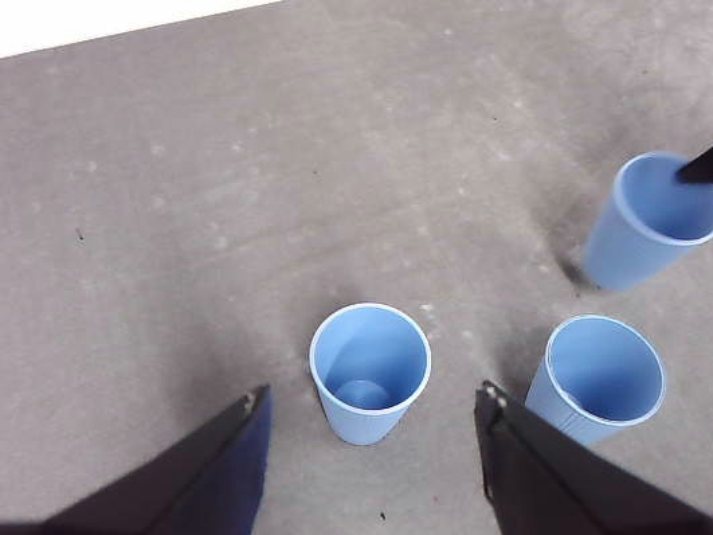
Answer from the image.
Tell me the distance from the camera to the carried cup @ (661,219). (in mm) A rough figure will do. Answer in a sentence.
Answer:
The camera depth at the carried cup @ (661,219) is 530 millimeters.
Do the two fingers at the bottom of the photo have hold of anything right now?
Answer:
No, they are open and don't appear to be gripping anything.
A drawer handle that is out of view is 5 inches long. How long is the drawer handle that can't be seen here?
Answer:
The drawer handle is 5 inches long.
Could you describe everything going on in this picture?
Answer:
Three plain blue cups are on or just above a worn, grey-brown surface, seen from above. Two dark gripper fingers reach in from the bottom, spread apart, and another dark tip pokes in from the right edge at the upper-right cup. A strip of white shows in the top left corner.
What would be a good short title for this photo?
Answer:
Blue cups on a worn surface
